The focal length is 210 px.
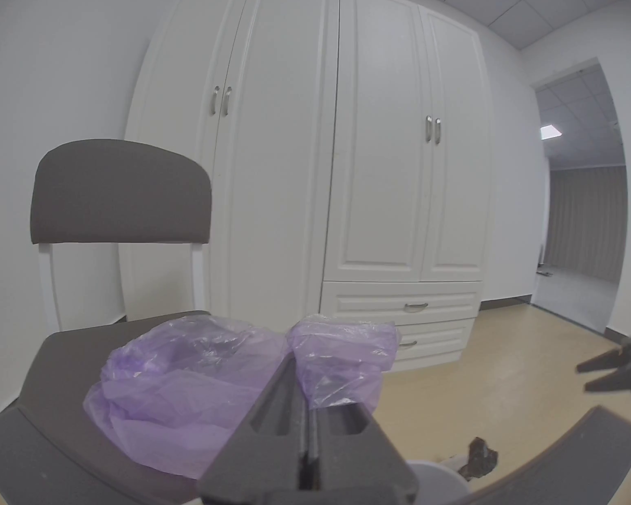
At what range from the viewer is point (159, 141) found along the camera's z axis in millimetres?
579

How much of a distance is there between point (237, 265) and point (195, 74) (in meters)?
0.731

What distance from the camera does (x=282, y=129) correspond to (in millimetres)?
637

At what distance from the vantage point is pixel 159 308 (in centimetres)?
68.8

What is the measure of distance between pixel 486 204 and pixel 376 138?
1.971 feet

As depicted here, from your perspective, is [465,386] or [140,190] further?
[465,386]

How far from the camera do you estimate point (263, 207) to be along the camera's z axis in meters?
0.677

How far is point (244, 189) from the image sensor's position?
658 millimetres

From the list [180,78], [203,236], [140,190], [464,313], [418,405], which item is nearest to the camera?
[140,190]

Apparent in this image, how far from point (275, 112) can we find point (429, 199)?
64.9 centimetres

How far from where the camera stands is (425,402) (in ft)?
2.249

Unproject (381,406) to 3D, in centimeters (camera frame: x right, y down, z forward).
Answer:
(25.6, 58.6, 68.4)

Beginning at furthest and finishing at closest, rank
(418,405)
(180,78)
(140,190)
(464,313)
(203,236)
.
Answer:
(464,313), (418,405), (180,78), (203,236), (140,190)

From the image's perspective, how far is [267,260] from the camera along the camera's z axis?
2.329 ft

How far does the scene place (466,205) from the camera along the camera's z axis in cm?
77.6

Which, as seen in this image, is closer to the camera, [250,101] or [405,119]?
[250,101]

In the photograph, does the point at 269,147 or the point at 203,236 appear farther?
the point at 269,147

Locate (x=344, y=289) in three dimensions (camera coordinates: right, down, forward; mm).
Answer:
(106, 132, 759)

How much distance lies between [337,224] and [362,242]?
0.114 m

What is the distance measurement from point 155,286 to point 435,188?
114.2 cm

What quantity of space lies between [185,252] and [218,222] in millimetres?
162

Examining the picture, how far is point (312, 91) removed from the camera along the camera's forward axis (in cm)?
62.2

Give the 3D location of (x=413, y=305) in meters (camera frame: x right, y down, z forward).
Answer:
(0.398, 0.218, 0.809)
